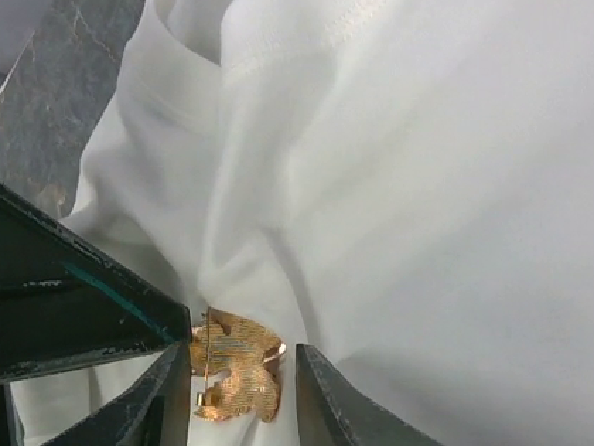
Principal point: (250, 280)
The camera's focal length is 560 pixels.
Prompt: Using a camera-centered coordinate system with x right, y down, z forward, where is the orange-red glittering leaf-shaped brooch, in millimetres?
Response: (-5, 22, 174)

